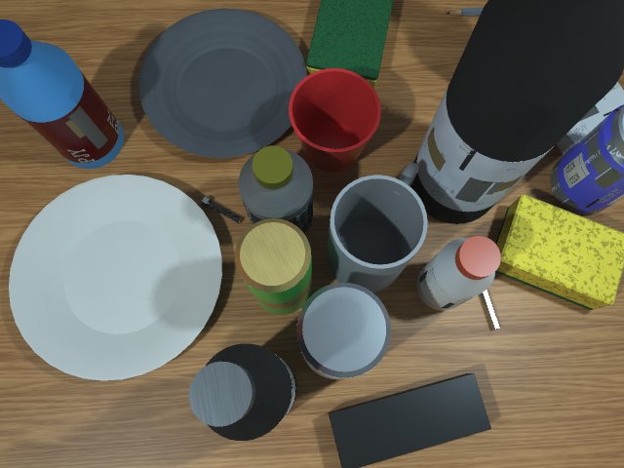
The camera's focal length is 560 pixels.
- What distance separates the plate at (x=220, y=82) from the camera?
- The camera is 56.4 centimetres from the plate at (x=220, y=82).
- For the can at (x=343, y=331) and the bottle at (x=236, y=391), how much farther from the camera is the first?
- by 11.5 centimetres
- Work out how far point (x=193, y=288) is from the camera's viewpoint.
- Its depth is about 50.4 centimetres.
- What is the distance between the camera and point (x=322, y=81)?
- The depth is 49.6 centimetres.
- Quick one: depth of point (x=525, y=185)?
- Maybe 53.9 centimetres.
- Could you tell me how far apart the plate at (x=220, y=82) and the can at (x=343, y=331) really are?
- approx 30.7 centimetres
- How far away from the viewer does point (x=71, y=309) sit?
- 50.5 centimetres.
